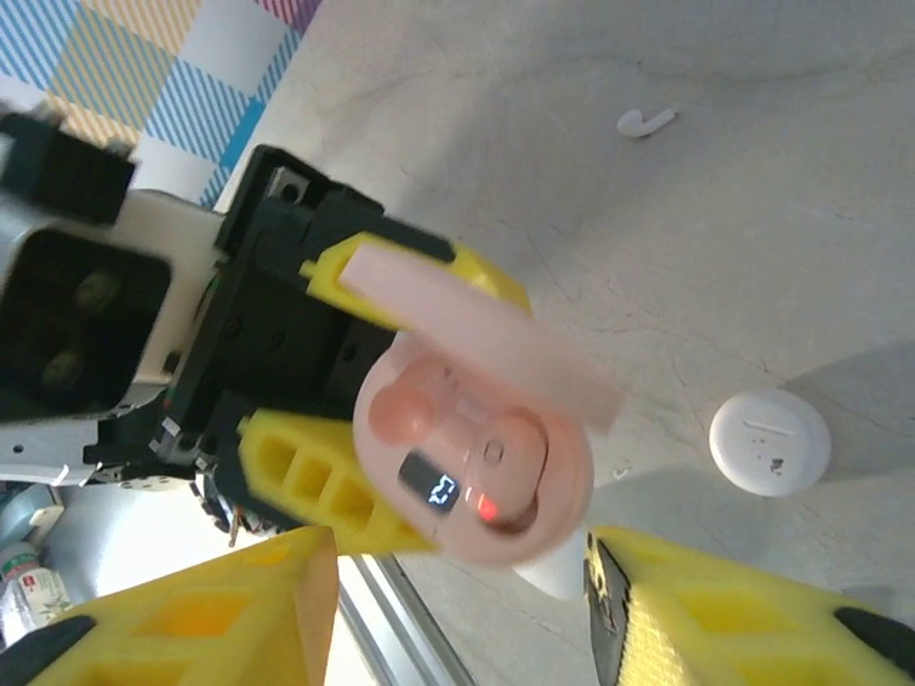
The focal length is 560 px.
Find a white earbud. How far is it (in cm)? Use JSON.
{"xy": [634, 127], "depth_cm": 33.1}
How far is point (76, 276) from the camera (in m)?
0.108
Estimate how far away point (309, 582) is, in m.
0.077
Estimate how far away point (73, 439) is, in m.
0.362
